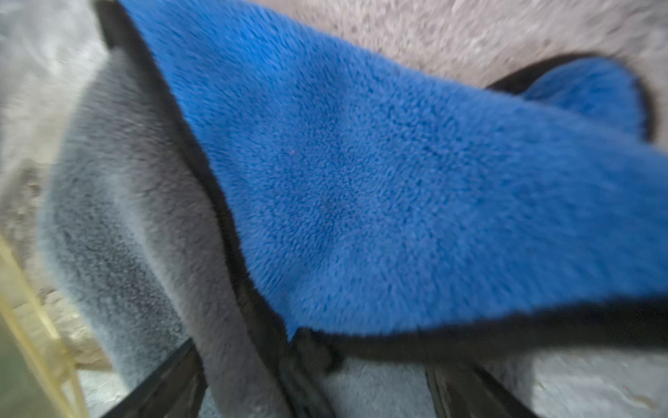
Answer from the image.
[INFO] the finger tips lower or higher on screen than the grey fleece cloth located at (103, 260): lower
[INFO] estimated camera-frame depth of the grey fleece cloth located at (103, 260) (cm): 8.3
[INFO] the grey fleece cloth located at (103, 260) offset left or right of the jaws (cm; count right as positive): -7.8
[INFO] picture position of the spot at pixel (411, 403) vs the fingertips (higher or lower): lower
